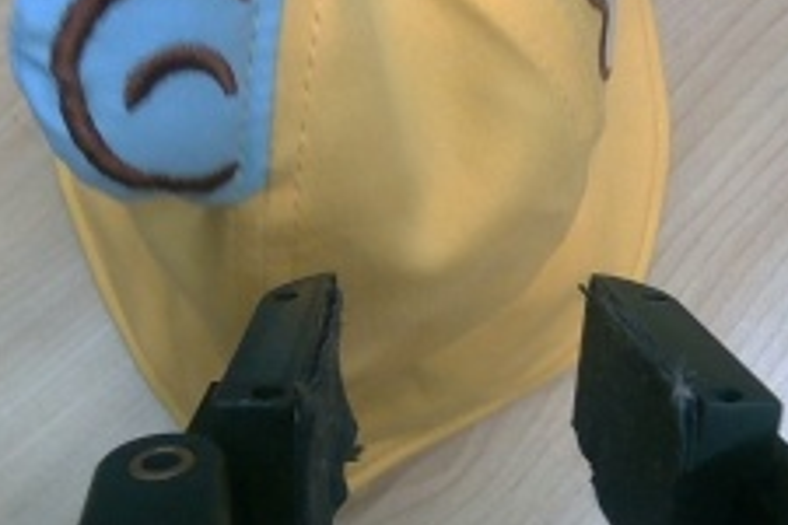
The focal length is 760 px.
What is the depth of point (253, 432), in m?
0.076
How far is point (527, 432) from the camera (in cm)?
21.3
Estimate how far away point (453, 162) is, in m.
0.141
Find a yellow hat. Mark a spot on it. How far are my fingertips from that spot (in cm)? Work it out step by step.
Where the fingertips would meet: pixel (457, 366), depth ≈ 11.4 cm
Yellow hat: pixel (344, 82), depth ≈ 12.3 cm
Ahead = object depth - fingertip depth = 12.3 - 11.4 = 0.9 cm
Right of the fingertips ≈ -1.7 cm
Down from the fingertips ≈ -4.5 cm
Total distance = √(ahead² + right² + down²) = √(0.9² + (-1.7)² + (-4.5)²) = 4.9 cm
